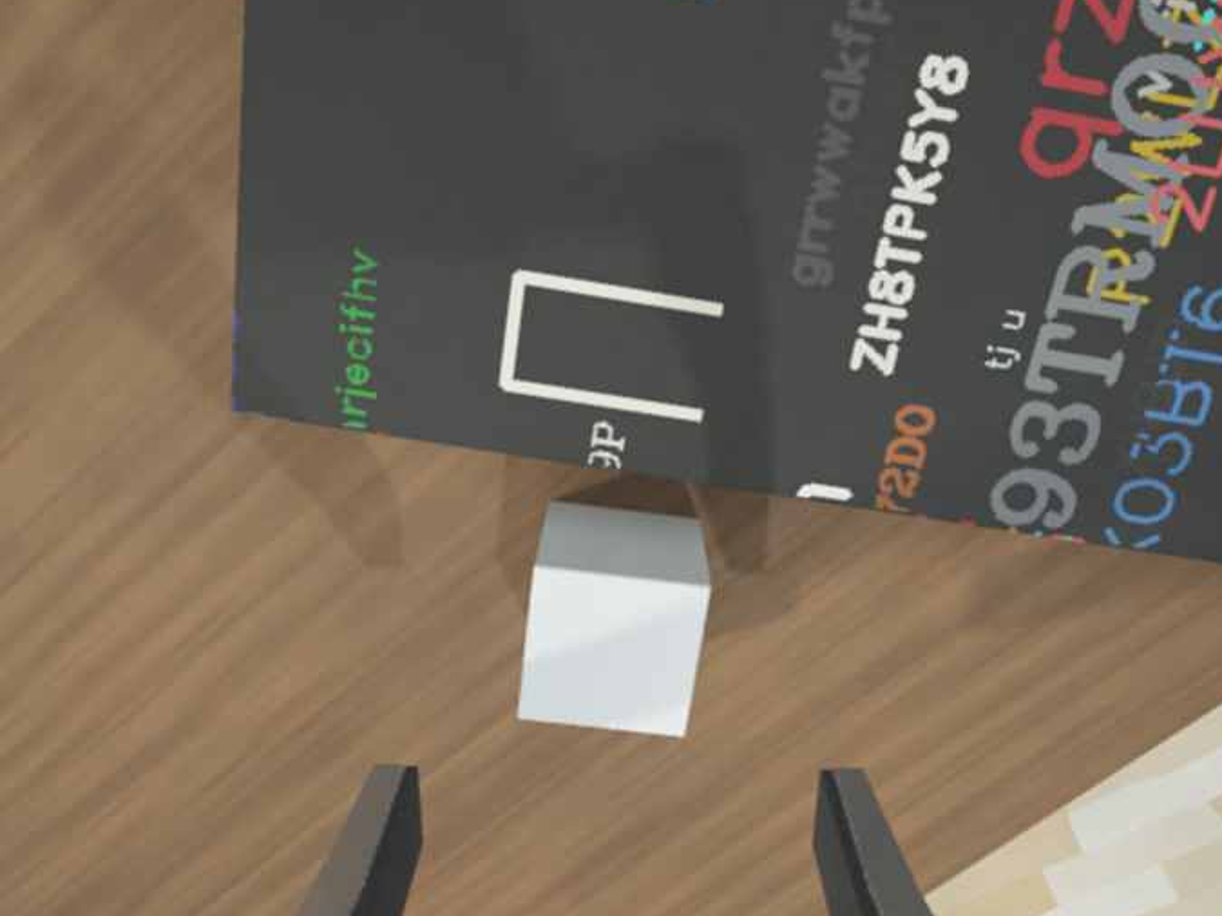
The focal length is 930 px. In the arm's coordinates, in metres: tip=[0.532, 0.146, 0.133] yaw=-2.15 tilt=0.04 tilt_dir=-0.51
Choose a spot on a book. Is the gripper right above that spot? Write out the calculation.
Book: at (797, 223)
Spot straight below the gripper: (622, 652)
Gap right in the image: about 0.028 m
Gap up in the image: about 0.085 m
Image right, in the arm's axes = (cos(yaw), sin(yaw)) = (cos(-2.15), sin(-2.15)) = (-0.547, -0.837)
Image up, in the arm's axes = (-sin(yaw), cos(yaw)) = (0.837, -0.547)
Move = gap right * image right + gap up * image up = 0.028 * (-0.547, -0.837) + 0.085 * (0.837, -0.547) = (0.056, -0.070) m
Target = tip + move = (0.532, 0.146) + (0.056, -0.070) = (0.588, 0.076) m
Distance to move = sqrt(0.056^2 + (-0.070)^2) = 0.090 m
Lined up (within 0.02 m)? 0.090 >= 0.02, so no
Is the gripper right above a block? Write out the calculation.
Block: at (614, 620)
Spot straight below the gripper: (622, 652)
Gap right in the image: about -0.001 m
Gap up in the image: about 0.023 m
Image right, in the arm's axes = (cos(yaw), sin(yaw)) = (cos(-2.15), sin(-2.15)) = (-0.547, -0.837)
Image up, in the arm's axes = (-sin(yaw), cos(yaw)) = (0.837, -0.547)
Move = gap right * image right + gap up * image up = -0.001 * (-0.547, -0.837) + 0.023 * (0.837, -0.547) = (0.020, -0.012) m
Target = tip + move = (0.532, 0.146) + (0.020, -0.012) = (0.552, 0.134) m
Distance to move = sqrt(0.020^2 + (-0.012)^2) = 0.023 m
Lined up (within 0.02 m)? 0.023 >= 0.02, so no
